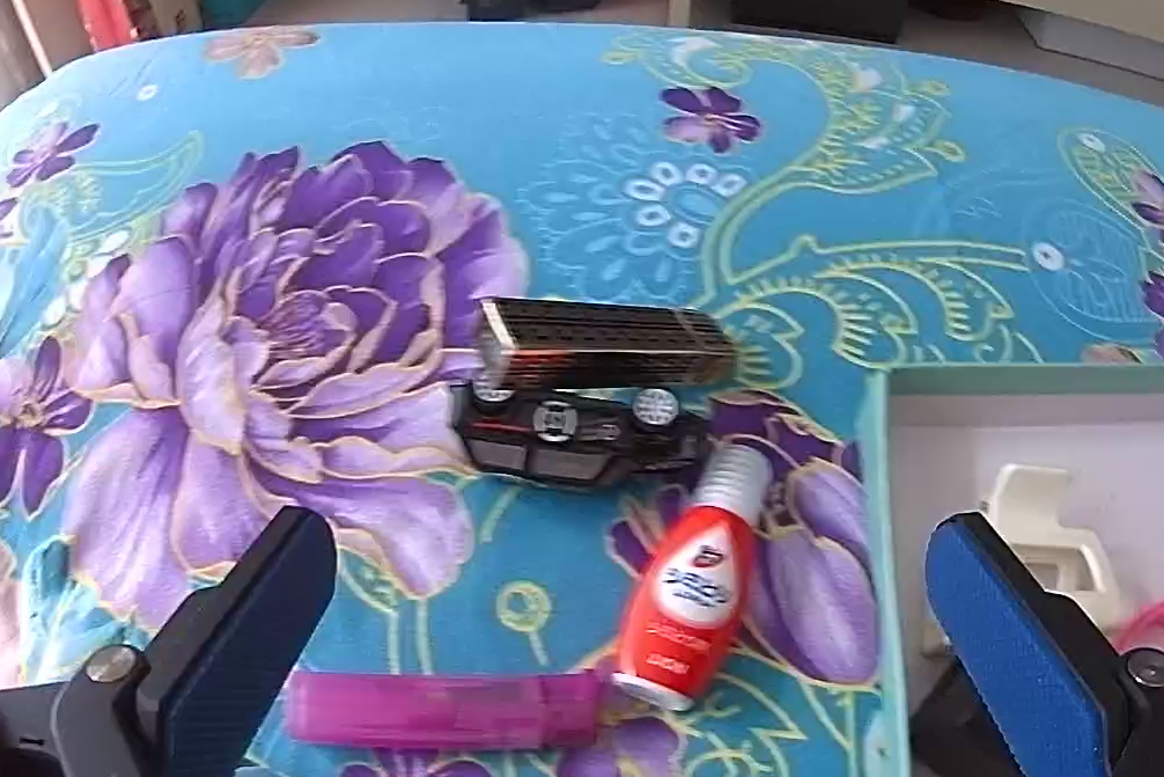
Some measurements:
the black toy car seen at [583, 441] longest visible dimension:
6.7 centimeters
the black toy car seen at [583, 441]_width:
2.5 centimeters
distant one of the floral cloth seen at [204, 275], the black toy car seen at [583, 441]:
the floral cloth
